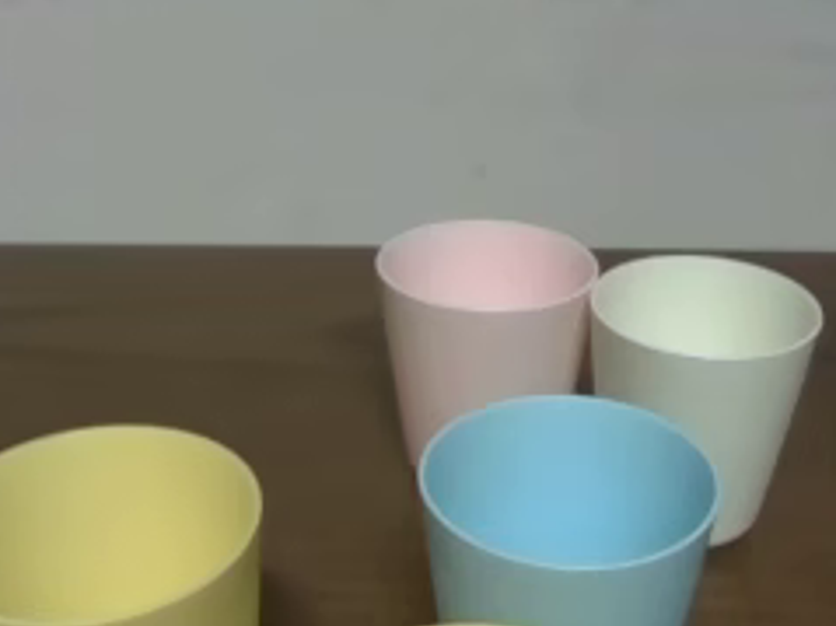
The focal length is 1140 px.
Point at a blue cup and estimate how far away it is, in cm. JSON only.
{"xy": [568, 491], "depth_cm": 32.2}
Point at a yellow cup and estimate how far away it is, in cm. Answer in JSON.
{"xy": [89, 547], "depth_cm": 29.3}
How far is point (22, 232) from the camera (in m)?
0.583
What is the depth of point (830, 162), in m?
0.588
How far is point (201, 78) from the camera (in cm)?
54.6
